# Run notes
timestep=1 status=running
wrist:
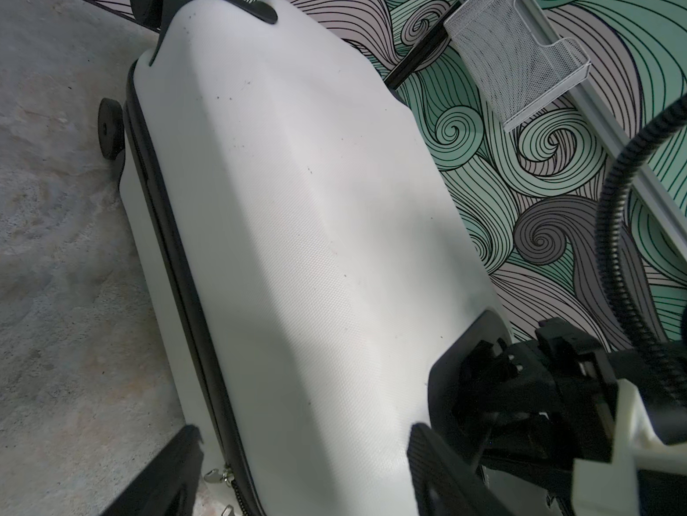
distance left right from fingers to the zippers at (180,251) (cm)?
7.5 centimetres left.

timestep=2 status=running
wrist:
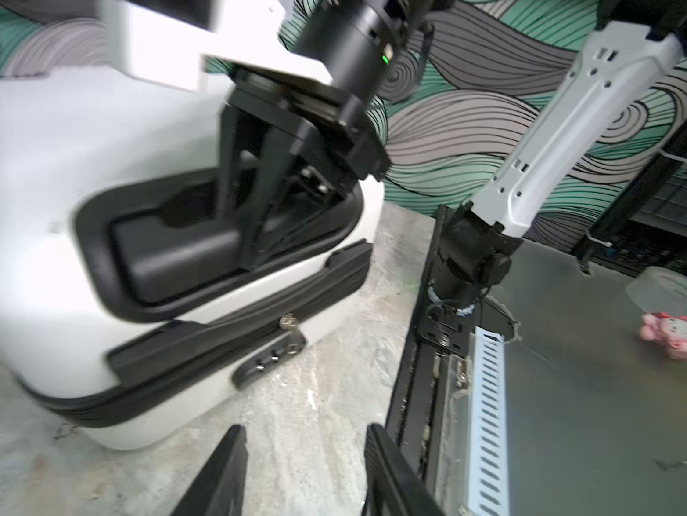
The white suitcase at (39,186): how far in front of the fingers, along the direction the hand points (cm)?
11.4 centimetres.

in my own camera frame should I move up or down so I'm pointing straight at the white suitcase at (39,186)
Up.

